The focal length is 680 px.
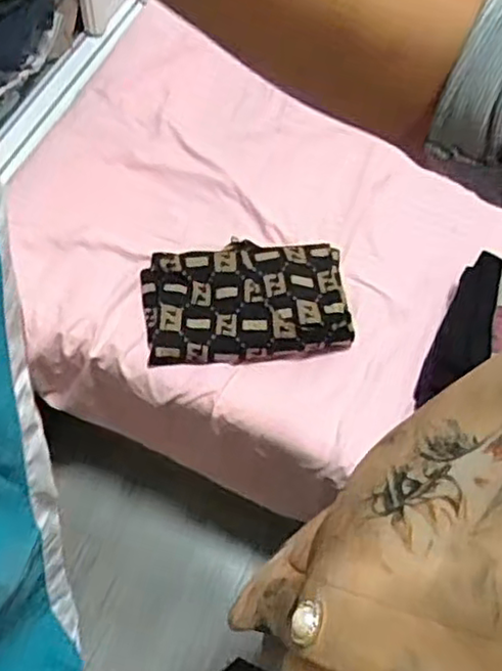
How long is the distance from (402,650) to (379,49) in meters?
0.271

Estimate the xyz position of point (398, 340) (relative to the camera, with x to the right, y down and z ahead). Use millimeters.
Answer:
(220, 8, 1031)

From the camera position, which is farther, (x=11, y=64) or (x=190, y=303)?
(x=11, y=64)

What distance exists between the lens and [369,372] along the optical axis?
40.06 inches

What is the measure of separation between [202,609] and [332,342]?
27.55 inches

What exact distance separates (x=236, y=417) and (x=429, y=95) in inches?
25.49

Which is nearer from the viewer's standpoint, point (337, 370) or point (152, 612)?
point (337, 370)

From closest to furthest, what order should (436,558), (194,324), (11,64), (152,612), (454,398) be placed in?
(436,558)
(454,398)
(194,324)
(11,64)
(152,612)

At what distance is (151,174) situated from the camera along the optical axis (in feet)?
3.713

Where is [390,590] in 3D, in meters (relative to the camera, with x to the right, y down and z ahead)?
(0.055, 0.103, 0.271)

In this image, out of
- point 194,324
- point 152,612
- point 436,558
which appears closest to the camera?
point 436,558

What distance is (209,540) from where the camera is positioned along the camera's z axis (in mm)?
1418

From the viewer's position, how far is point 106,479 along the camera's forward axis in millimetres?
1403

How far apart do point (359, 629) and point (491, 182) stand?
8.52 inches

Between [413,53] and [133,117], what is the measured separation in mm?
942

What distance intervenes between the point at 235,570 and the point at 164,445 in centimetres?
41.8

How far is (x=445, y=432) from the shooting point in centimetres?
30.6

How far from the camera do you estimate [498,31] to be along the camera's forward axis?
0.325 meters

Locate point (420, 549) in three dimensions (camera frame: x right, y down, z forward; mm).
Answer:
(69, 88, 278)

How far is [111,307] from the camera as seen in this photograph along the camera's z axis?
101.6cm

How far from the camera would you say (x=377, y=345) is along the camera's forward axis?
1.028 m

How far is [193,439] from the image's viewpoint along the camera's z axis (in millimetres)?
1071
